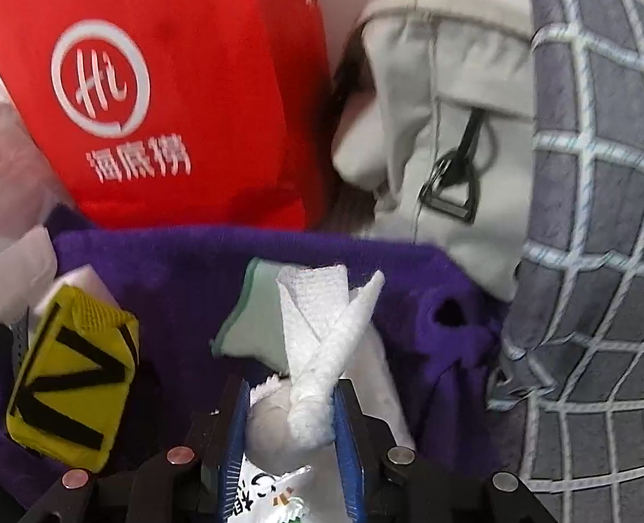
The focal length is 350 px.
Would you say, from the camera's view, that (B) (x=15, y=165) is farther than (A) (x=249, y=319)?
Yes

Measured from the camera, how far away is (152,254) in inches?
9.50

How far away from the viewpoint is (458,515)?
5.8 centimetres

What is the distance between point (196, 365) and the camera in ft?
0.640

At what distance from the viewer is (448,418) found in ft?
0.448

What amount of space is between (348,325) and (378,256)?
0.269 ft

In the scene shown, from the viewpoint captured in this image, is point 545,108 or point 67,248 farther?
point 67,248

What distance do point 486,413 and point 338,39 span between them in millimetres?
264

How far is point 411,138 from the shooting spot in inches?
7.34

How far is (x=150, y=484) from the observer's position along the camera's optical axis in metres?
0.056

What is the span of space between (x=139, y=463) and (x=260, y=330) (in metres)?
0.108

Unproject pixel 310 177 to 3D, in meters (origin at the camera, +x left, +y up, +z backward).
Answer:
(0.007, 0.055, -0.225)

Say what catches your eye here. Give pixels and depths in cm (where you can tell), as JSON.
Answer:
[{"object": "grey backpack", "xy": [447, 142], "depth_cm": 17.3}, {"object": "checked grey cushion", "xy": [623, 283]}, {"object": "knotted white cloth", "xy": [316, 346], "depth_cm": 12.9}, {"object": "snack packet", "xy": [277, 516], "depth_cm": 10.4}]

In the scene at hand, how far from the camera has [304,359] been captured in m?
0.127

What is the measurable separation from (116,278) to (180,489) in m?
0.235

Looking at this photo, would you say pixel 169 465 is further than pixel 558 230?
No

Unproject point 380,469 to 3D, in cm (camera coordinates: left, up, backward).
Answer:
(-1.4, -4.7, -6.9)

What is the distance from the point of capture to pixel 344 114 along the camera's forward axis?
8.69 inches
